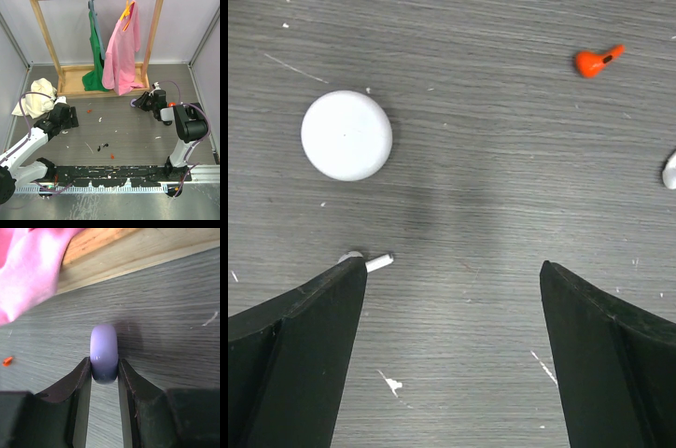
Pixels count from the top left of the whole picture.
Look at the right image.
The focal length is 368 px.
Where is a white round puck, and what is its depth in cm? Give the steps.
Location: (346, 135)
Edge pixels: (301, 136), (392, 136)
Size in the image = 392 - 301 = 91 px
True size: about 4.9 cm
Depth = focal length * true size / size in the image = 368 * 4.9 / 91 = 19.8 cm
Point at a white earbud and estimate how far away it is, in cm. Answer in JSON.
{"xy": [673, 168], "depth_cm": 23.7}
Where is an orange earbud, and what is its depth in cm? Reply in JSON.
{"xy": [597, 62], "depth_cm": 21.5}
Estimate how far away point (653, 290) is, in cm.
25.7
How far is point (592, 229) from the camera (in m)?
0.24
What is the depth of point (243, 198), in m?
0.21
